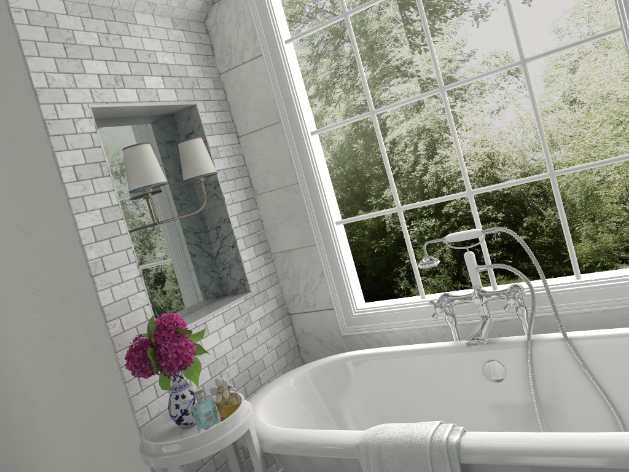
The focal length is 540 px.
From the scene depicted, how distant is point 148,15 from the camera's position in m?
2.84

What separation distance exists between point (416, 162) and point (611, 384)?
6.06 meters

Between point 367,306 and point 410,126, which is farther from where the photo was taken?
point 410,126

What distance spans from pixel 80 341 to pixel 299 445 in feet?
3.55

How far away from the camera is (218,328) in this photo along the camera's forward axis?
280 cm

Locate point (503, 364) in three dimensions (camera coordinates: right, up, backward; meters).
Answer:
(0.84, -0.67, -2.40)

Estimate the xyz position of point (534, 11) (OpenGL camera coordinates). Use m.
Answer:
(2.79, 2.55, -6.91)

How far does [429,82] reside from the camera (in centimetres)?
773

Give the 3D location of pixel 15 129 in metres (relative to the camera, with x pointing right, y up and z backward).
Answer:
(-1.28, 0.36, -2.33)

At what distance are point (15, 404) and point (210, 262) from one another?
121cm

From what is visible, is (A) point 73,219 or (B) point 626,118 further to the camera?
(B) point 626,118

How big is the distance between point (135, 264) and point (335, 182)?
6.49 metres

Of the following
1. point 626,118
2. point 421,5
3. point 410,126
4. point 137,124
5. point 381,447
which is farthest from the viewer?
point 410,126

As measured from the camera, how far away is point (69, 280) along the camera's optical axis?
7.69ft

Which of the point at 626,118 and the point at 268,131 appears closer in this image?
the point at 268,131

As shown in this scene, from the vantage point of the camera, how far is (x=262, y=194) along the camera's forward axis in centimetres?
324

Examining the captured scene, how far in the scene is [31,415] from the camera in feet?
8.88

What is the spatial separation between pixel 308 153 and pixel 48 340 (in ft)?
5.21

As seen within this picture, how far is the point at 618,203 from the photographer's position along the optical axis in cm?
684

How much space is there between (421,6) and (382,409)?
1.97m

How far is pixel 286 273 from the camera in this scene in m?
3.26

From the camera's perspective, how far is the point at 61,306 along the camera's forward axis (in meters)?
2.41

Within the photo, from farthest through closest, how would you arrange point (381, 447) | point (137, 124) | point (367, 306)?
point (367, 306) → point (137, 124) → point (381, 447)
